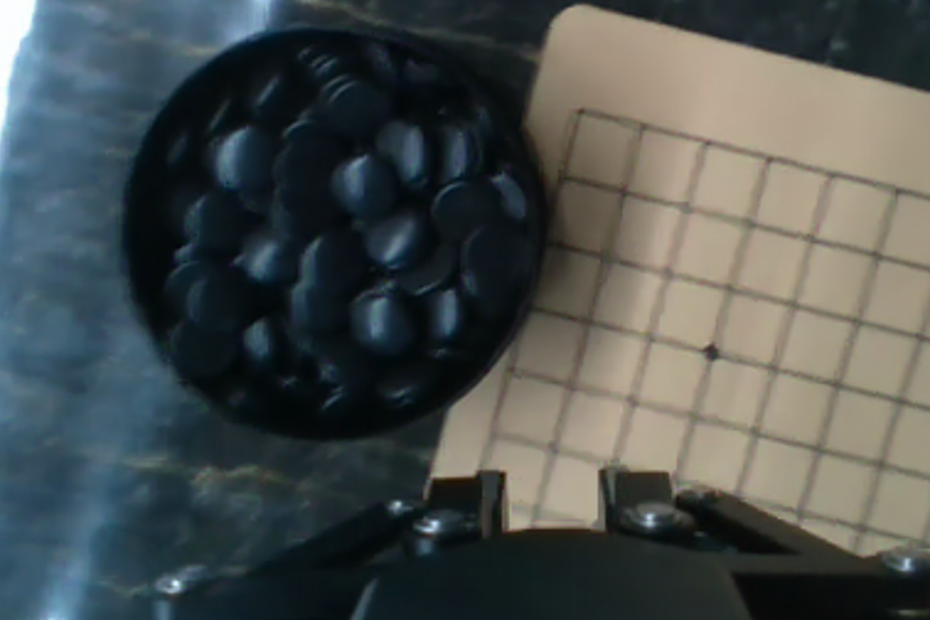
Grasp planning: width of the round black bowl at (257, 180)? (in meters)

0.128

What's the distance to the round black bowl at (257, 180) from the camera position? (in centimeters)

35.0

